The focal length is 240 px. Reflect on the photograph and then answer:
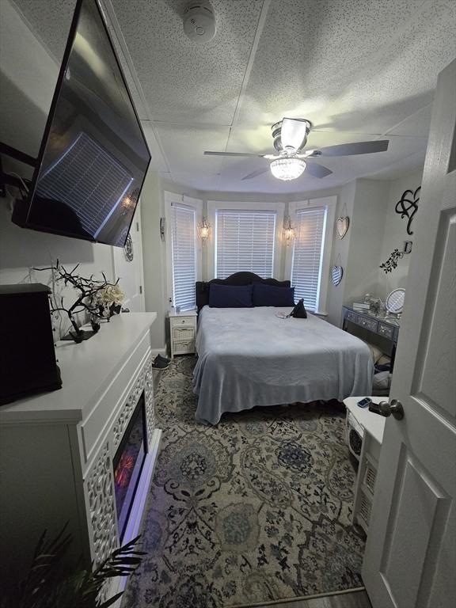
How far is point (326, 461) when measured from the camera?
1.83 meters

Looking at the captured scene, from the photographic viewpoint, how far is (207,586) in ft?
3.72

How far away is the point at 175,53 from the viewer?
4.04 feet

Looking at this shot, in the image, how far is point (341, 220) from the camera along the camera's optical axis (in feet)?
11.7

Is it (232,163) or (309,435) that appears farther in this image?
(232,163)

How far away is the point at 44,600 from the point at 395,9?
2385 millimetres

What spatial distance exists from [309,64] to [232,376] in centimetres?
220

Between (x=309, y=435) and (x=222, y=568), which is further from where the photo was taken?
(x=309, y=435)

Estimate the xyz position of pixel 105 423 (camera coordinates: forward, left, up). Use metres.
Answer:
(0.96, 0.50, -0.49)

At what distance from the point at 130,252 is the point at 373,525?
288 cm

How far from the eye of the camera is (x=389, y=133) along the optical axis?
2.01m

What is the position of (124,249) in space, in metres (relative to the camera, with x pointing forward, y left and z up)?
(2.54, 1.10, 0.58)

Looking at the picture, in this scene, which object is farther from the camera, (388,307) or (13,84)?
(388,307)

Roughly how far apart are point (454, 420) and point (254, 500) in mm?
1351

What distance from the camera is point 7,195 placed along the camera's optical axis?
3.09ft

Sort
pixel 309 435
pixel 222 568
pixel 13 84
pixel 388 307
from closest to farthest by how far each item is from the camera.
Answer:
pixel 13 84, pixel 222 568, pixel 309 435, pixel 388 307

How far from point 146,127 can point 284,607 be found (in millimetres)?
3118

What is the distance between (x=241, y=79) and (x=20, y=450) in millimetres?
2036

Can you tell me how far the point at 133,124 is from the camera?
1.27 metres

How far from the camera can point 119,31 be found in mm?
1122

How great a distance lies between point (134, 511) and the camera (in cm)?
138

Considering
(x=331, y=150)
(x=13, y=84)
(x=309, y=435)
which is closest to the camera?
(x=13, y=84)

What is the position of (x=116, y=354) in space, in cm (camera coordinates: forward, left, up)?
(113, 53, -24)
